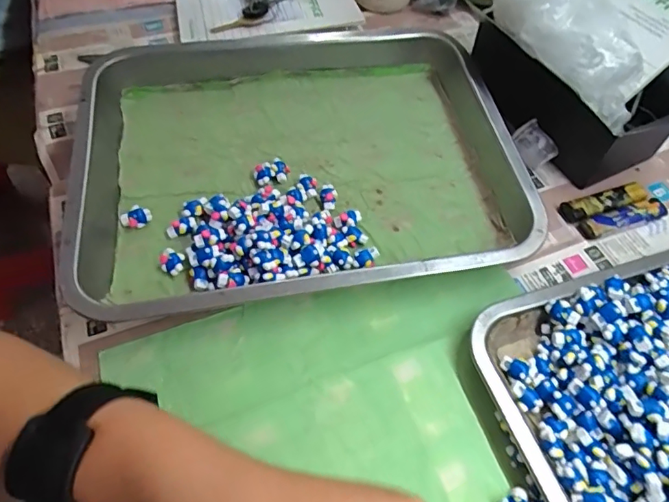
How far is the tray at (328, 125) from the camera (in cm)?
42.8
